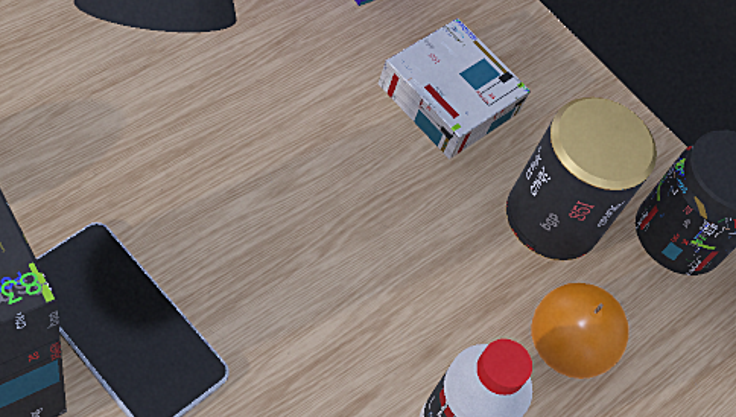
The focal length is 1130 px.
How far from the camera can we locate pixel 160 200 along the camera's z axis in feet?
2.618

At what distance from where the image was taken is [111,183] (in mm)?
797

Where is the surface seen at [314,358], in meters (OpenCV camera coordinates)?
(-0.036, 0.100, 0.761)

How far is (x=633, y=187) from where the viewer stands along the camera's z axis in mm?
754

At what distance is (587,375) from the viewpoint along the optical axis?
2.499ft

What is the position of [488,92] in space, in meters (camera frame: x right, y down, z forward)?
(0.092, -0.089, 0.863)

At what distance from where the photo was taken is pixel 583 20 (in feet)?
3.999

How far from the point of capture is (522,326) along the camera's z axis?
80.4 centimetres

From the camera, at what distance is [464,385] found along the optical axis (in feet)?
2.217

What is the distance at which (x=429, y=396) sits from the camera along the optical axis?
0.745m

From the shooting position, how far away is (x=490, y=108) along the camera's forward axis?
2.807 feet

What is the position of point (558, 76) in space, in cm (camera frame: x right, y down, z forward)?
(15.5, -10.7, 92.6)
